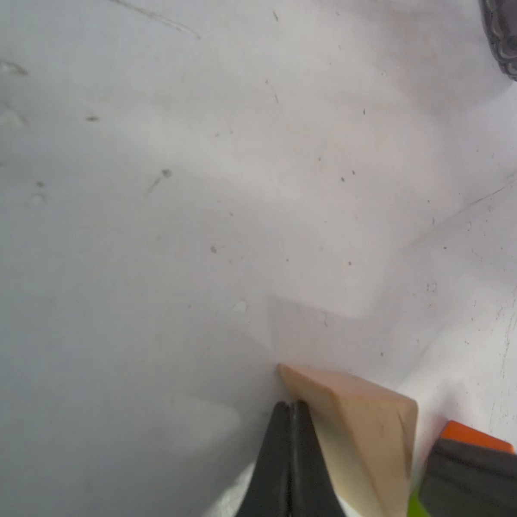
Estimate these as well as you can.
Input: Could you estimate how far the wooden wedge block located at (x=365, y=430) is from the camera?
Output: 3.2 in
